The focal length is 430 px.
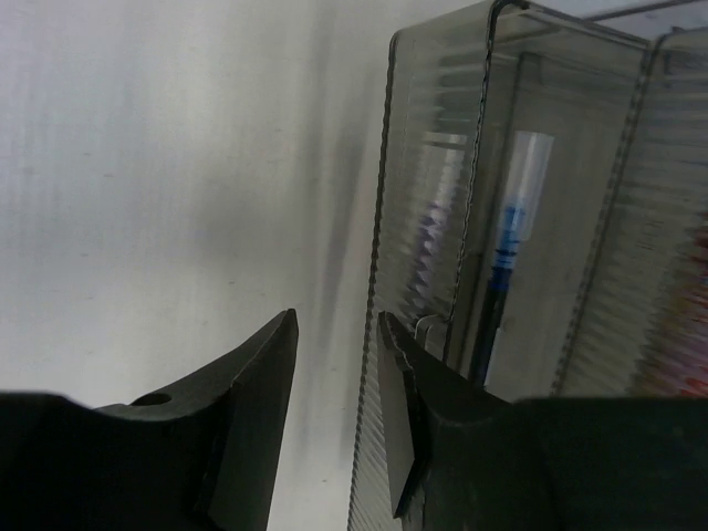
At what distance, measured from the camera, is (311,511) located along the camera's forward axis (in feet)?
0.93

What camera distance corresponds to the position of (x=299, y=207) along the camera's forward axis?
210mm

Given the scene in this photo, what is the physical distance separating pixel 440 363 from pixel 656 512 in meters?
0.07

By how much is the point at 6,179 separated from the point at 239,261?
0.09 m

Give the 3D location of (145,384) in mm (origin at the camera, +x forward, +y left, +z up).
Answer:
(206, 100, -54)

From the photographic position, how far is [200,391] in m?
0.08

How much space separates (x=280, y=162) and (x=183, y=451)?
16.2cm

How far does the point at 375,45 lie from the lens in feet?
0.66

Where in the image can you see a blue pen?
(503, 266)

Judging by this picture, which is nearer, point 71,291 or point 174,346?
point 71,291

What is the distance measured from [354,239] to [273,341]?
0.12 meters

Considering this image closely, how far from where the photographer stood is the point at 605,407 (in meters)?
0.03

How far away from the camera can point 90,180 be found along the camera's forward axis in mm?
169

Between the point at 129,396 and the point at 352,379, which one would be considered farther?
the point at 352,379

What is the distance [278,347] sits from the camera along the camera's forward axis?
0.391 ft

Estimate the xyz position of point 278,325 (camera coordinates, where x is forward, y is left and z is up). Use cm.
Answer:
(12.7, 2.2, -1.6)

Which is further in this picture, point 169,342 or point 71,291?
point 169,342

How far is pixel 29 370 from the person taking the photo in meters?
0.18
